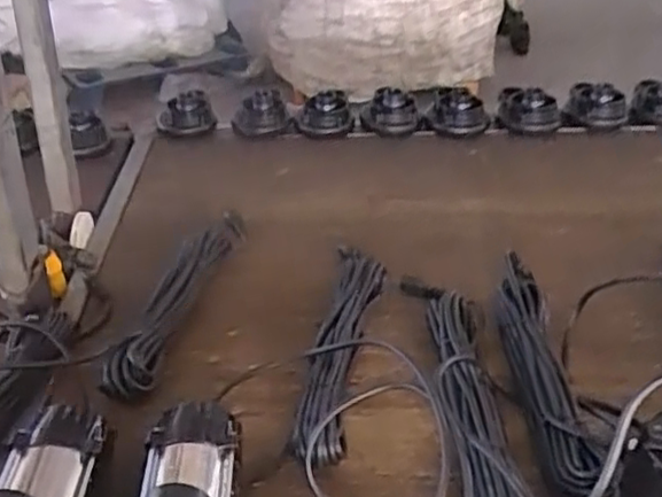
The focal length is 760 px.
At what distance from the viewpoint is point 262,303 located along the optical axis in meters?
1.09

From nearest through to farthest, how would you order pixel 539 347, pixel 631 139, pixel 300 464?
pixel 300 464
pixel 539 347
pixel 631 139

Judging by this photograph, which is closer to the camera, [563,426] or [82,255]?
[563,426]

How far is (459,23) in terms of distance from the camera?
2.83 m

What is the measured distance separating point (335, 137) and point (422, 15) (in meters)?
1.51

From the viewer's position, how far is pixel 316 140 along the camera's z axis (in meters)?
1.41

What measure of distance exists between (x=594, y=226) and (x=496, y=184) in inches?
6.47

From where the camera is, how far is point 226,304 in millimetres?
1077

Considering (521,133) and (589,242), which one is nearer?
(589,242)

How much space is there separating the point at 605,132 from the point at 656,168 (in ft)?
0.47

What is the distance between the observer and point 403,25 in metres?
2.81

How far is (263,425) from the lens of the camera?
32.71 inches

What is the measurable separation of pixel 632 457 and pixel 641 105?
3.220 ft

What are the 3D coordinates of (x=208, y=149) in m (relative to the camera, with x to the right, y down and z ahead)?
(-0.224, -0.180, 1.369)

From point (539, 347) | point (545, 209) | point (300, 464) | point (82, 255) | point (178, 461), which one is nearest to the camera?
point (178, 461)

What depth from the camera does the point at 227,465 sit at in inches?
26.62

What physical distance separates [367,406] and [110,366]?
296mm

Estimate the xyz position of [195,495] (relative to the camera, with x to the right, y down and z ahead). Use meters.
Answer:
(-0.102, 0.186, 0.558)

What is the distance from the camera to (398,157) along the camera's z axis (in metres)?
1.37

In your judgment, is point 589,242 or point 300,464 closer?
point 300,464

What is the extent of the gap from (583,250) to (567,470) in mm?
503

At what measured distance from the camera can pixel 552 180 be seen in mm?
1268

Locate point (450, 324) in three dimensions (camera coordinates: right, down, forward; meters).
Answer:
(0.141, 0.091, 0.916)
